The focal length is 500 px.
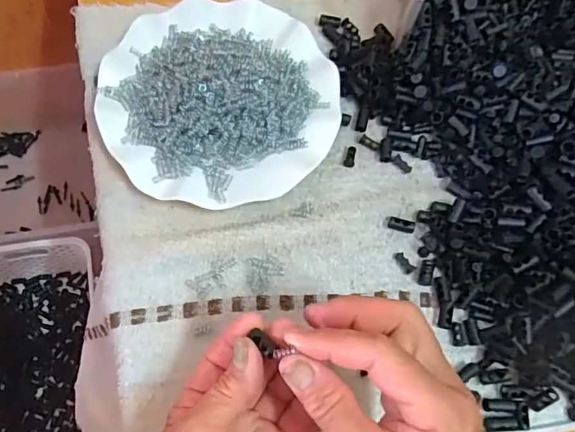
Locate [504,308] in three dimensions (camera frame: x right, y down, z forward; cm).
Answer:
(14.7, 6.5, 37.0)

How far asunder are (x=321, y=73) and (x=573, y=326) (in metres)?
0.253

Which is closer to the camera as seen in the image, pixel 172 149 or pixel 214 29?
pixel 172 149

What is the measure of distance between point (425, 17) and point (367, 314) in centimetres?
23.8

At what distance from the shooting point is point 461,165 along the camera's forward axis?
1.338 feet

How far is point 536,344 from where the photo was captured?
35.9 centimetres

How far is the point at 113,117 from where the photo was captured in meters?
0.373

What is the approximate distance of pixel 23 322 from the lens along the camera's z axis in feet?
2.519

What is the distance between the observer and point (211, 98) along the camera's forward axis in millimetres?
369

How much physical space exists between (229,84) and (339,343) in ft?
0.676

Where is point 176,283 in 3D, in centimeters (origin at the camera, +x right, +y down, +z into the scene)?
(-8.0, 4.8, 35.1)

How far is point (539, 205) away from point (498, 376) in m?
0.120

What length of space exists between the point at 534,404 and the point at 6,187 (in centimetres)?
85.5

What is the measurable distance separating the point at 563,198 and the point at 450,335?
0.395 feet

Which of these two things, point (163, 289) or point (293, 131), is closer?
point (163, 289)

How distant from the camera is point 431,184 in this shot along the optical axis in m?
0.416

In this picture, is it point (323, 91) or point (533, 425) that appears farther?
point (323, 91)

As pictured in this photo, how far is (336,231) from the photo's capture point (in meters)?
0.386

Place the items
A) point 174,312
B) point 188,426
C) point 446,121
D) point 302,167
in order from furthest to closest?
point 446,121 > point 302,167 > point 174,312 > point 188,426

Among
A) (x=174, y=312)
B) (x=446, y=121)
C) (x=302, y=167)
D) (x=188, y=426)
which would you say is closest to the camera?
(x=188, y=426)

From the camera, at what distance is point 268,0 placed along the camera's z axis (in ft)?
1.472

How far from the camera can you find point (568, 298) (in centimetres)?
36.4

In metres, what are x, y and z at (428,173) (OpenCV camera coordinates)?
(0.108, -0.033, 0.418)
